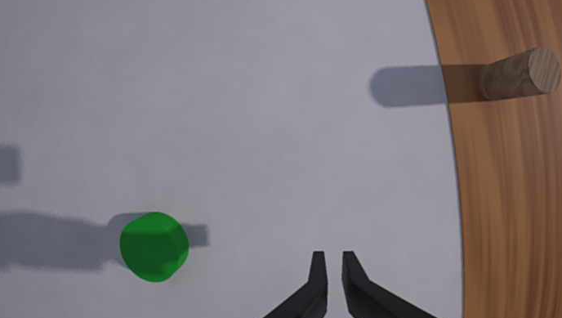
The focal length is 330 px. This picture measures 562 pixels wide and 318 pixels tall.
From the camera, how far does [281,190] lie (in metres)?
0.18

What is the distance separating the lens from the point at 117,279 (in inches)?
7.65

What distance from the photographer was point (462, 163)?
0.16m

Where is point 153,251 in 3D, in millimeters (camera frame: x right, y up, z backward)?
(-71, -51, -170)

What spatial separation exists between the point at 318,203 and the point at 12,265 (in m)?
0.26

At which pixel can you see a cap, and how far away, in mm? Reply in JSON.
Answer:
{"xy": [153, 246], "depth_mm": 169}

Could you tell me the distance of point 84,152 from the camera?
0.617 feet

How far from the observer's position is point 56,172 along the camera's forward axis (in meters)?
0.19

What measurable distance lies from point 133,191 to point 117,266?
54 mm

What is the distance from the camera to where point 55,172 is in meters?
0.19

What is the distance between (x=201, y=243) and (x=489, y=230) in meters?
0.17

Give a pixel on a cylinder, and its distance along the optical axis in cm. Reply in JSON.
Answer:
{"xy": [520, 75], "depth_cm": 11.4}

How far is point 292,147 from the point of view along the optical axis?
17.3 centimetres

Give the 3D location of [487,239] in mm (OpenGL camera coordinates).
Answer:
(120, -49, -165)

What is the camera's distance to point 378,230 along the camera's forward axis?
172 mm

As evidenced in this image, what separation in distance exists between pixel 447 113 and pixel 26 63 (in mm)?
283
